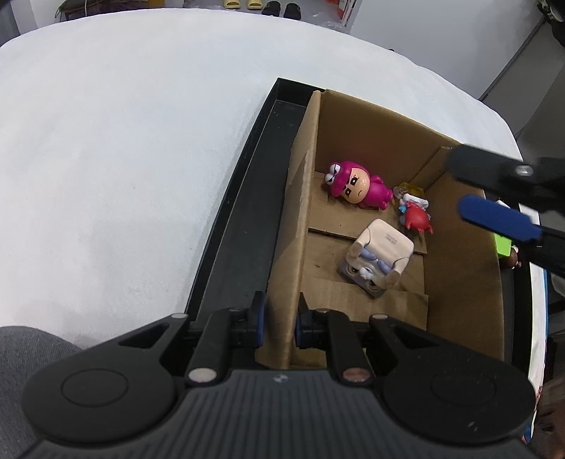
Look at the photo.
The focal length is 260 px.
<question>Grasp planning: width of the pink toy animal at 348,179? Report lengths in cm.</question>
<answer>The real-world width of the pink toy animal at 348,179 is close to 2.9 cm.</answer>
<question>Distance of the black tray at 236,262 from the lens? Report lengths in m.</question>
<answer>The black tray at 236,262 has a depth from the camera of 0.199 m.</answer>
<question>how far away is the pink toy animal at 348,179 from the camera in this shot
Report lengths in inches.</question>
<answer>In this image, the depth of the pink toy animal at 348,179 is roughly 7.5 in.</answer>
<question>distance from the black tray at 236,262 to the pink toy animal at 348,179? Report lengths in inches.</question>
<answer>Between the black tray at 236,262 and the pink toy animal at 348,179, the distance is 4.1 in.</answer>
